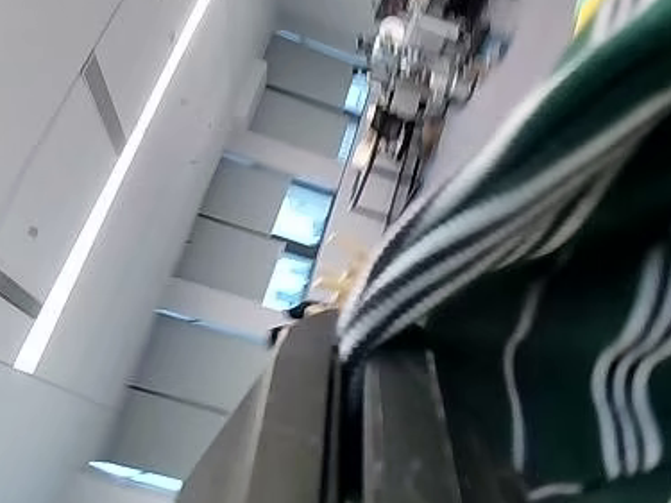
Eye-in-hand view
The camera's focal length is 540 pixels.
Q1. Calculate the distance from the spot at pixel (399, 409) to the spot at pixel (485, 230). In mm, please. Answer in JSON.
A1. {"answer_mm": 27}

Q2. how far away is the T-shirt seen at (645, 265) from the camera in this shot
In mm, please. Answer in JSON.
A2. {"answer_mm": 112}

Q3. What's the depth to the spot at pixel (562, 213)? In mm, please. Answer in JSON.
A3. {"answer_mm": 77}

